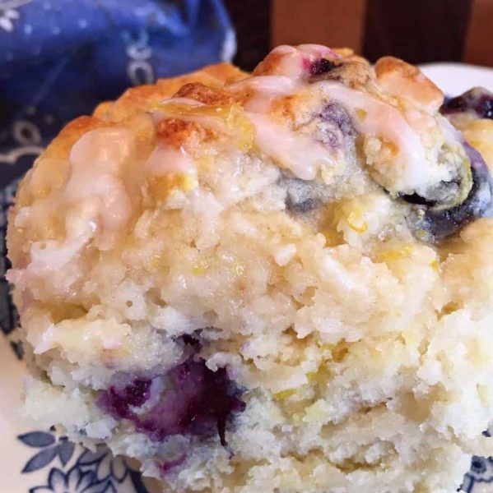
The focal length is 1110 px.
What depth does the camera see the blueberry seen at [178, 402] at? Approx. 13.5 cm.
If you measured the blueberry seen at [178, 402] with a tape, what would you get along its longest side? Approx. 1.7 cm.
